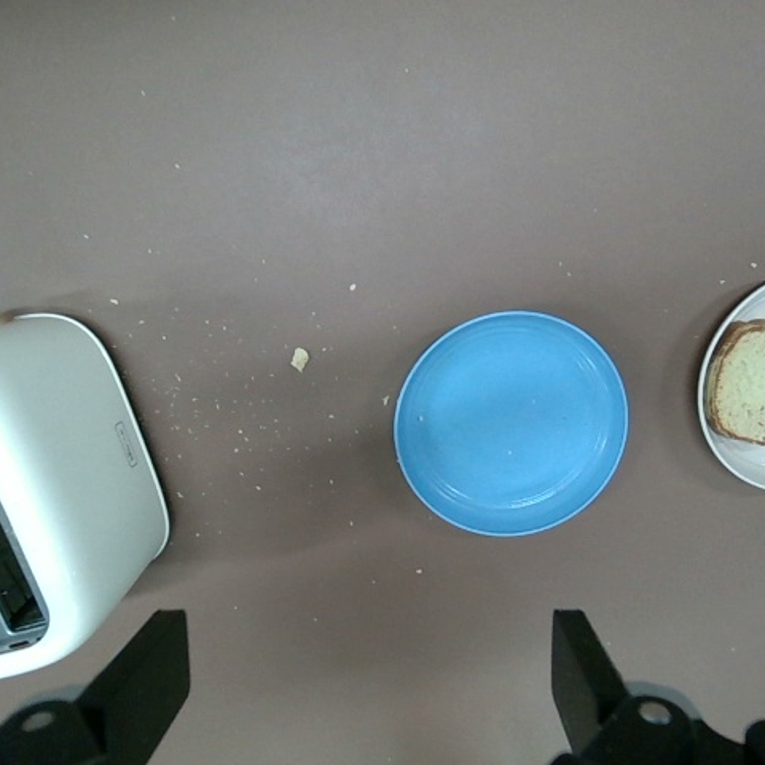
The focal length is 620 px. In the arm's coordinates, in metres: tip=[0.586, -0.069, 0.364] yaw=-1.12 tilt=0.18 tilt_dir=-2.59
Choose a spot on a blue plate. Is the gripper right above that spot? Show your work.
Blue plate: at (510, 426)
Spot straight below the gripper: (389, 345)
Gap right in the picture: about 0.102 m
Gap up in the picture: about -0.073 m
Picture right, in the arm's axes = (cos(yaw), sin(yaw)) = (cos(-1.12), sin(-1.12)) = (0.436, -0.900)
Picture up, in the arm's axes = (-sin(yaw), cos(yaw)) = (0.900, 0.436)
Move = gap right * picture right + gap up * picture up = 0.102 * (0.436, -0.900) + (-0.073) * (0.900, 0.436) = (-0.021, -0.124) m
Target = tip + move = (0.586, -0.069) + (-0.021, -0.124) = (0.565, -0.193) m
Distance to move = sqrt((-0.021)^2 + (-0.124)^2) = 0.126 m
Lined up (within 0.02 m)? 0.126 >= 0.02, so no
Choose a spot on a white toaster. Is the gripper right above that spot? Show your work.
White toaster: at (26, 462)
Spot straight below the gripper: (389, 345)
Gap right in the picture: about -0.221 m
Gap up in the picture: about -0.035 m
Picture right, in the arm's axes = (cos(yaw), sin(yaw)) = (cos(-1.12), sin(-1.12)) = (0.436, -0.900)
Picture up, in the arm's axes = (-sin(yaw), cos(yaw)) = (0.900, 0.436)
Move = gap right * picture right + gap up * picture up = -0.221 * (0.436, -0.900) + (-0.035) * (0.900, 0.436) = (-0.128, 0.184) m
Target = tip + move = (0.586, -0.069) + (-0.128, 0.184) = (0.458, 0.115) m
Distance to move = sqrt((-0.128)^2 + 0.184^2) = 0.224 m
Lined up (within 0.02 m)? 0.224 >= 0.02, so no
